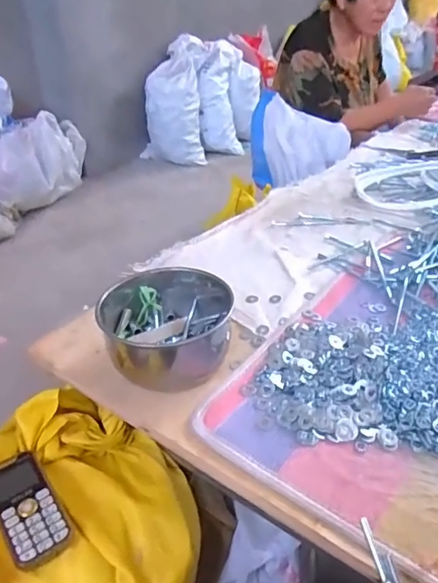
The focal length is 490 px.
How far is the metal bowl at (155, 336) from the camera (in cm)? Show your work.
Edges: (94, 309), (232, 309)
Real span ≈ 17.8 cm
Span in the image = 232 − 94 = 138 px
Depth = focal length × real span ÷ span in the image = 490 × 17.8 ÷ 138 = 63.2 cm
